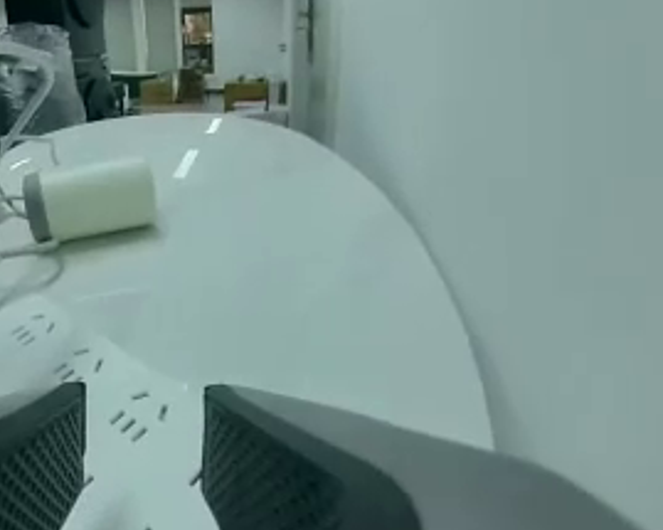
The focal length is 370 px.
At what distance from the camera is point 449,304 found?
0.292m

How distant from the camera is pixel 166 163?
46.7 cm

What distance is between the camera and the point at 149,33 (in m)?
3.255

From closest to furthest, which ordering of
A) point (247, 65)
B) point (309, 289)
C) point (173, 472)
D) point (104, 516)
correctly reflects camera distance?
point (104, 516)
point (173, 472)
point (309, 289)
point (247, 65)

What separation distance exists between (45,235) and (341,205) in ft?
0.959

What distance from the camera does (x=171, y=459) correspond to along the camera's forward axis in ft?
0.421

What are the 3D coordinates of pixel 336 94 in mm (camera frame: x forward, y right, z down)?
(810, 30, -366)

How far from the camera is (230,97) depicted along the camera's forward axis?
13.258 feet

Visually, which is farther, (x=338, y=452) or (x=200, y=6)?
(x=200, y=6)

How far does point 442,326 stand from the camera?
0.271 meters

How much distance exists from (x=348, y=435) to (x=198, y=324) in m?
0.166

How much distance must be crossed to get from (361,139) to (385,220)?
0.271 meters

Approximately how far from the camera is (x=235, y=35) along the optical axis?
3.557m

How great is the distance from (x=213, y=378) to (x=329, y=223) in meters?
0.208

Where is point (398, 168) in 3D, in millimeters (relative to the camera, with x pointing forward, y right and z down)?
(440, 78, -104)

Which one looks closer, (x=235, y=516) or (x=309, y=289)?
(x=235, y=516)

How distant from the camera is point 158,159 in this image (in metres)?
0.482

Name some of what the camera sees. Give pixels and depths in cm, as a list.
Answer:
- strip [117,526]: 10.2 cm
